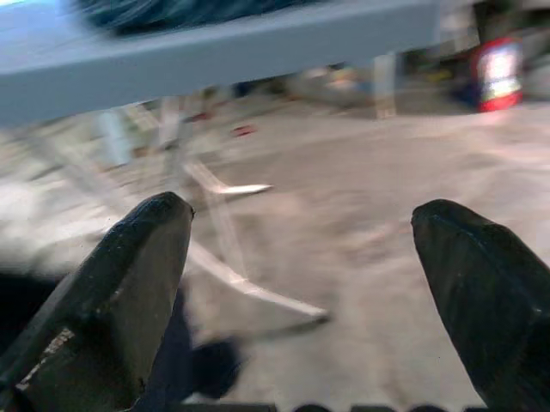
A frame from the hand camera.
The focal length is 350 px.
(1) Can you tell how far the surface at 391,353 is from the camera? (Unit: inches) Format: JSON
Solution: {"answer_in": 30.7}
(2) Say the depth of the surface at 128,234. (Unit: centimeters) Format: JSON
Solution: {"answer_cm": 7.1}
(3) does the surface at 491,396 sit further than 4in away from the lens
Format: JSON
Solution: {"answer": false}
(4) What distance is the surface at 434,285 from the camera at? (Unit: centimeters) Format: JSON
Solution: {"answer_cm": 9.0}
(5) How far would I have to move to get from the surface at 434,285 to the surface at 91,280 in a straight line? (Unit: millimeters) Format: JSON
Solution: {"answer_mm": 79}
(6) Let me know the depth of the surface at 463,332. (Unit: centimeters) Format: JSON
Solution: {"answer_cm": 7.7}
